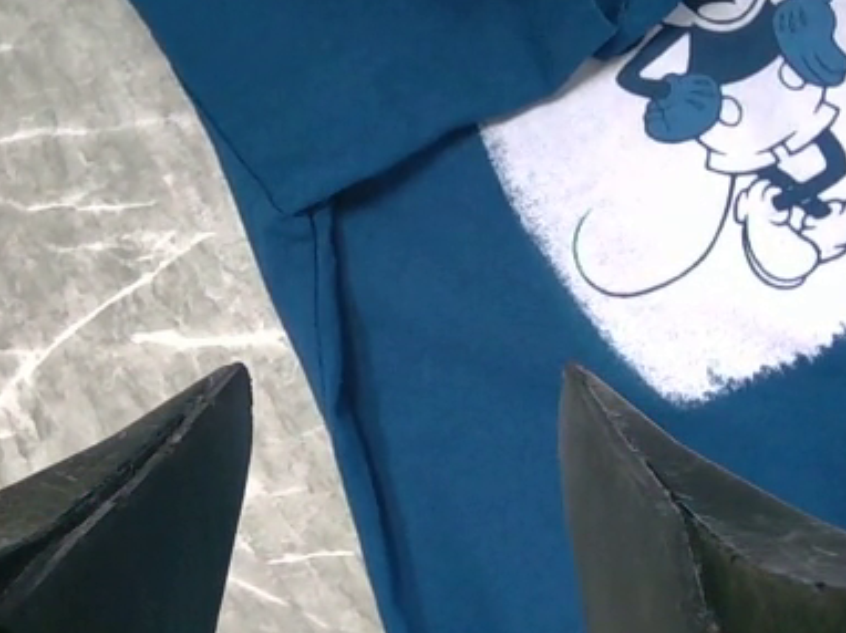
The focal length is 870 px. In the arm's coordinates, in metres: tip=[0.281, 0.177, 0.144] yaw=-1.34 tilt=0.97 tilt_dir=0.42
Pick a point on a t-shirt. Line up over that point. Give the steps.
T-shirt: at (687, 76)
Spot straight below the gripper: (524, 367)
Offset right in the image ≈ 0.051 m
Offset up in the image ≈ 0.090 m
Image right, in the arm's axes = (cos(yaw), sin(yaw)) = (cos(-1.34), sin(-1.34)) = (0.229, -0.973)
Image up, in the arm's axes = (-sin(yaw), cos(yaw)) = (0.973, 0.229)
Move = offset right × image right + offset up × image up = 0.051 × (0.229, -0.973) + 0.090 × (0.973, 0.229) = (0.099, -0.029) m
Goal = tip + move = (0.281, 0.177) + (0.099, -0.029) = (0.380, 0.148) m
Length of the move = √(0.099² + (-0.029)²) = 0.103 m
Lined up before moving (within 0.02 m)? 0.103 ≥ 0.02, so no
